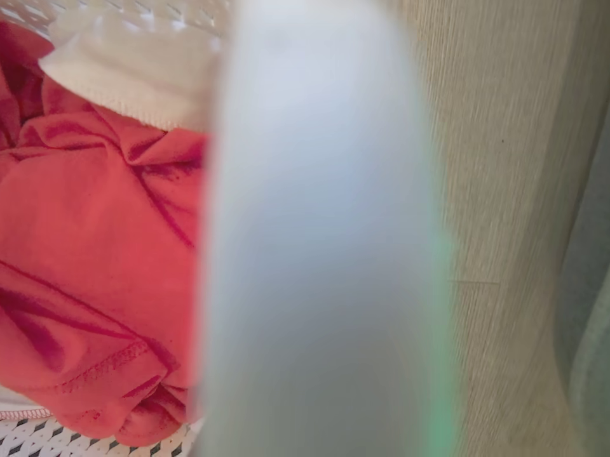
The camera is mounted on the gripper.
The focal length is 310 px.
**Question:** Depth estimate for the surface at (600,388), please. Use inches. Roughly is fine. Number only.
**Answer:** 6

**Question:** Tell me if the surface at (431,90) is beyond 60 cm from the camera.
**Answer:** No.

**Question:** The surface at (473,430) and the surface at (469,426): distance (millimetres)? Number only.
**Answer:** 8

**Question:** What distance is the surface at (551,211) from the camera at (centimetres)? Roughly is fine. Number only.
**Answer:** 25

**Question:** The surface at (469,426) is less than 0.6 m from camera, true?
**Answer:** Yes.

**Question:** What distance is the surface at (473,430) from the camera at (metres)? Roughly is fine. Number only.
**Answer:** 0.32

